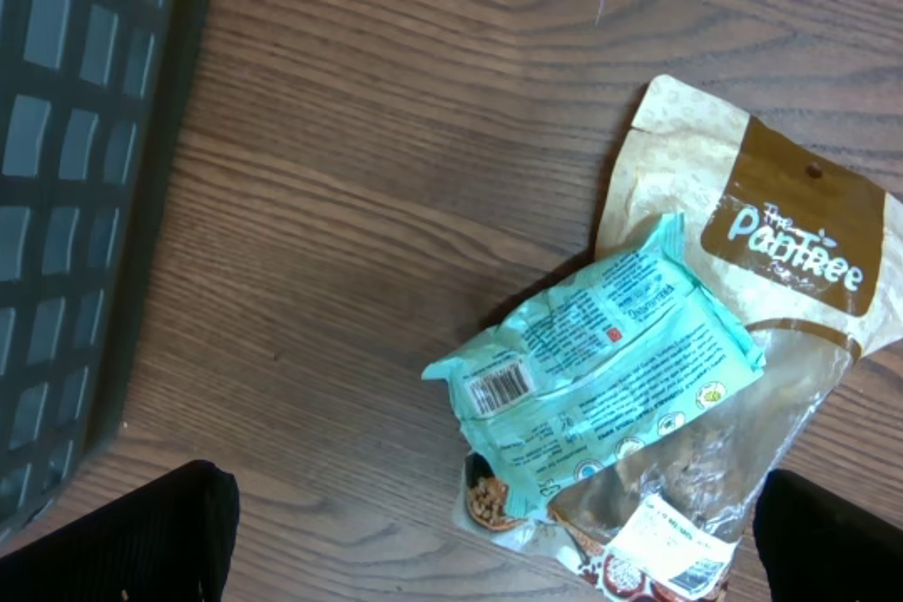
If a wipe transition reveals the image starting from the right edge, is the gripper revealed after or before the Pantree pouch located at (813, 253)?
after
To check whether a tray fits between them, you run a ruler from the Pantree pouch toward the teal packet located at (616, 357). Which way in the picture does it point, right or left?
left
